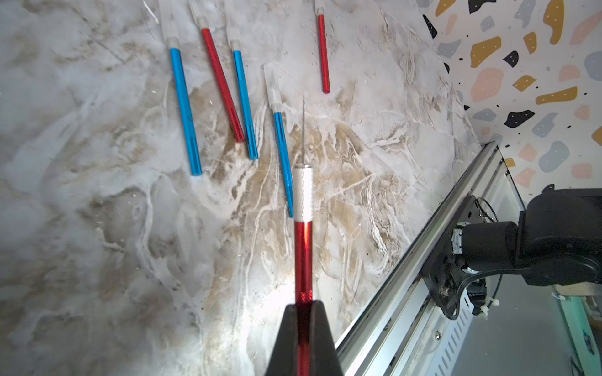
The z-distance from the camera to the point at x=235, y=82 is 8 inches.
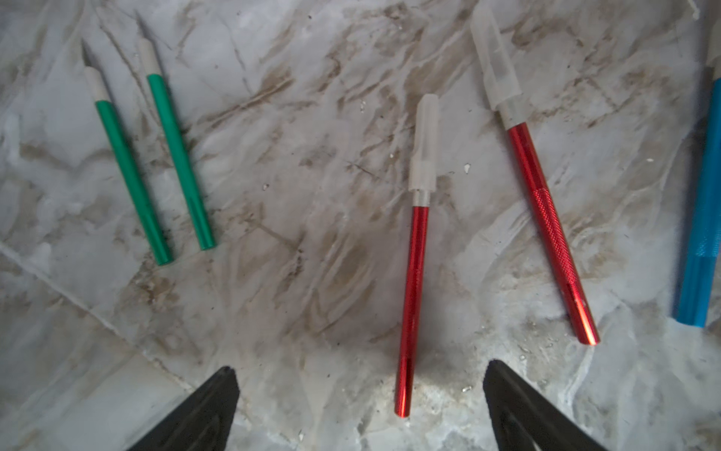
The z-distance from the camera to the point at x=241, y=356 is 5 inches.
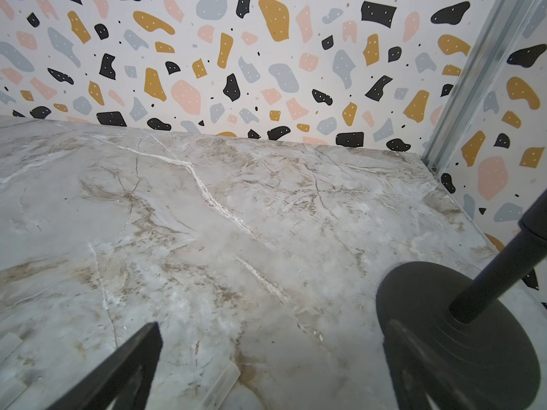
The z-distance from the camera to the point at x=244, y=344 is 7 inches.
